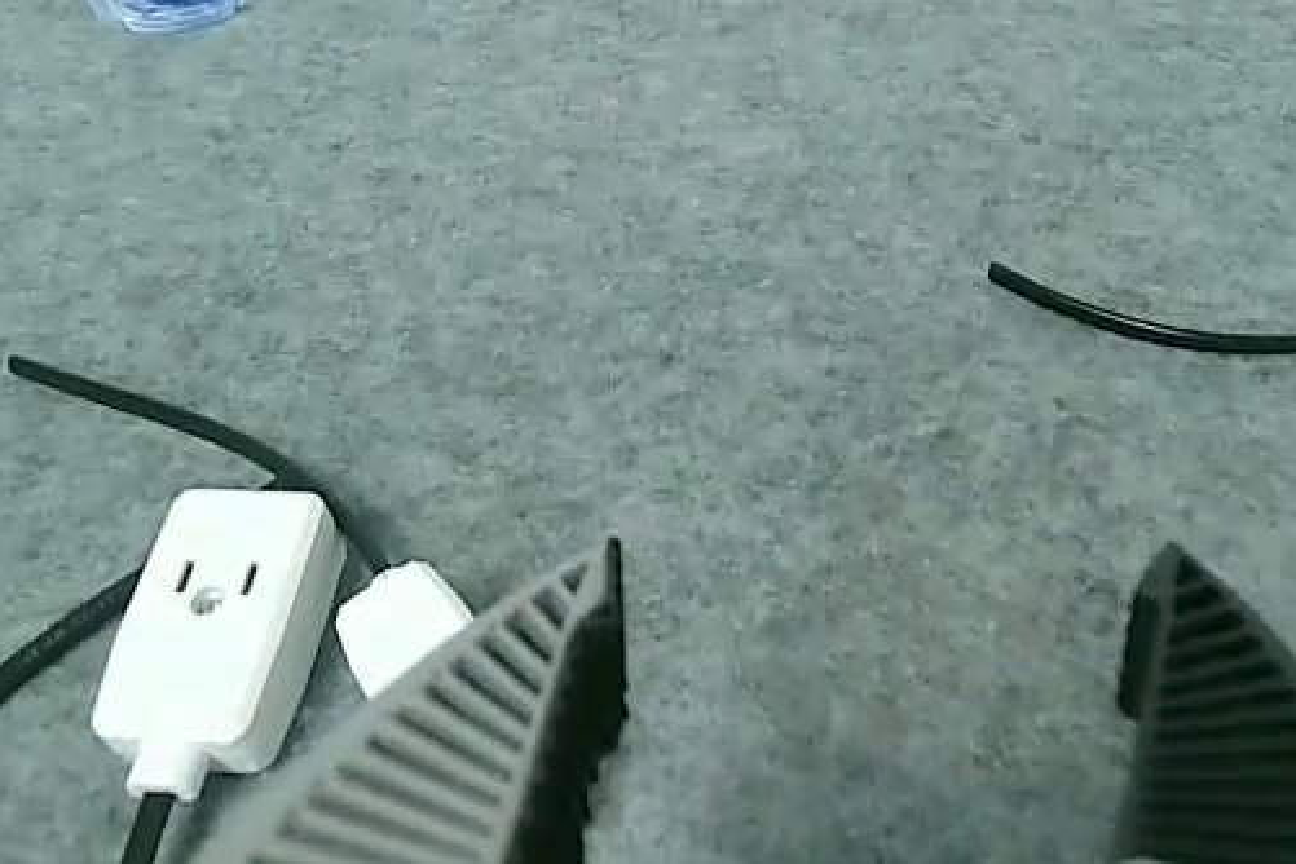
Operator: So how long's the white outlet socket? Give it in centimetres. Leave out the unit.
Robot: 5.7
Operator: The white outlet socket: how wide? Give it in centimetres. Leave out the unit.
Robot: 3.4
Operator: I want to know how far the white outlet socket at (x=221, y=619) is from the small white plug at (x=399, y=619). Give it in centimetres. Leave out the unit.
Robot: 3.7
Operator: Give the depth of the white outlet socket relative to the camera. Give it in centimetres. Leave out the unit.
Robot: 21.0
